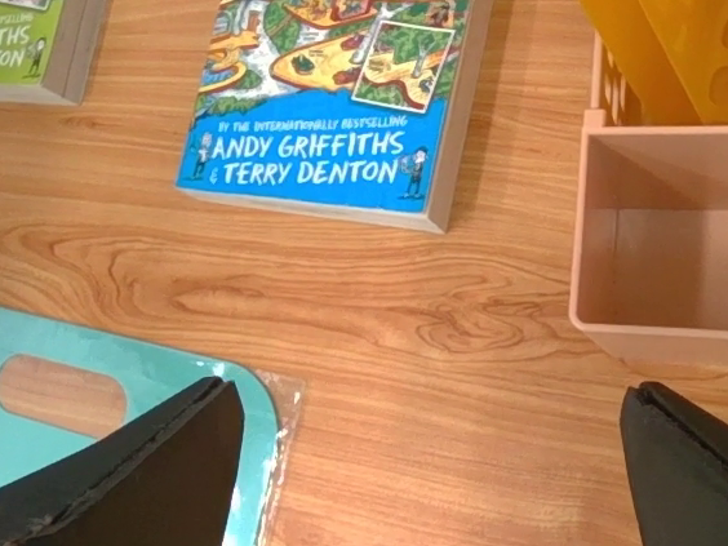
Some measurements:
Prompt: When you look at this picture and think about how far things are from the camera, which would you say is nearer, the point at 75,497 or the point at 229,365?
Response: point at 75,497

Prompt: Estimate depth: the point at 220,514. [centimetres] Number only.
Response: 13.9

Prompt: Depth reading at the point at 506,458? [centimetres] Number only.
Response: 33.2

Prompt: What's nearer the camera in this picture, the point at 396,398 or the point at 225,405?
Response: point at 225,405

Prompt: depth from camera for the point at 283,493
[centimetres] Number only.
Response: 36.7

